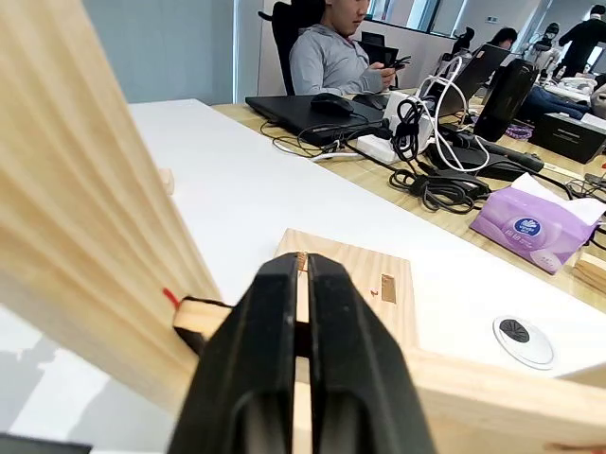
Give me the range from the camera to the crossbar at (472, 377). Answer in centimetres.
Approximately 9 cm.
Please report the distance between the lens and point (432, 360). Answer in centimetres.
9 cm or so.
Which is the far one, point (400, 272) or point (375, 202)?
Point (375, 202) is more distant.
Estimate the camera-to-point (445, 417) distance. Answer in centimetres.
That's 9 cm.
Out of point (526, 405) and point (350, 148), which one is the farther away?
Point (350, 148) is more distant.
